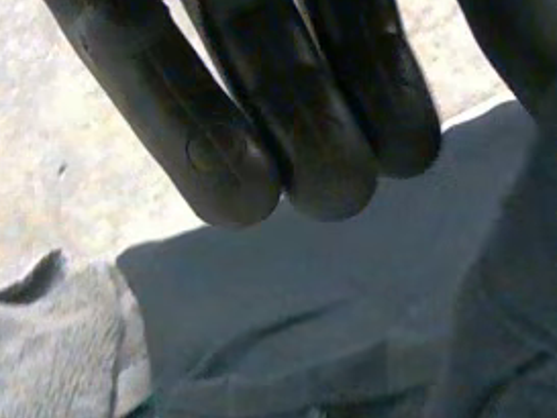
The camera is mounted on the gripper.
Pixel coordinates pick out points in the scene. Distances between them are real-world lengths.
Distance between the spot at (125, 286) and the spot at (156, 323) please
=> 5.4 centimetres
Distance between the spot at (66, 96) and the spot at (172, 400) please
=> 37.5 centimetres
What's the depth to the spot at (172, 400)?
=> 34.6 centimetres
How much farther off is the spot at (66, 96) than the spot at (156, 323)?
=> 26.4 centimetres
